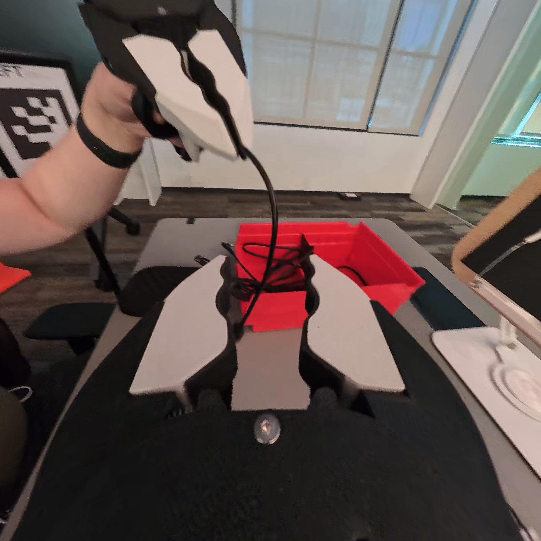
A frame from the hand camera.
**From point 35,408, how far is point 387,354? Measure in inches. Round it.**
23

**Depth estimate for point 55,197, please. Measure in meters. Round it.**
0.30

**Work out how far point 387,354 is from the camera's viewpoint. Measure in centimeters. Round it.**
7

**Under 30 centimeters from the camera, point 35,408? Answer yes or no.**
no

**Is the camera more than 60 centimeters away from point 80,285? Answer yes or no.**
yes

